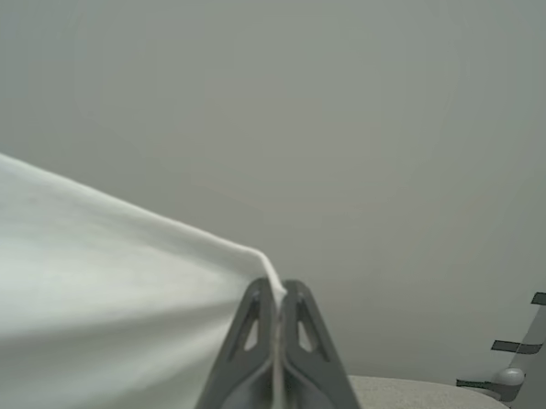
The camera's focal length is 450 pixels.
Is it the point at (x=493, y=0) or the point at (x=232, y=69) that's farther from the camera?
The point at (x=232, y=69)
I need to know if the point at (x=525, y=100) is closer than 40 inches to the camera. Return a boolean.
True
Is it the case that the point at (x=489, y=317) is closer to the camera than the point at (x=287, y=77)? Return a boolean.
False
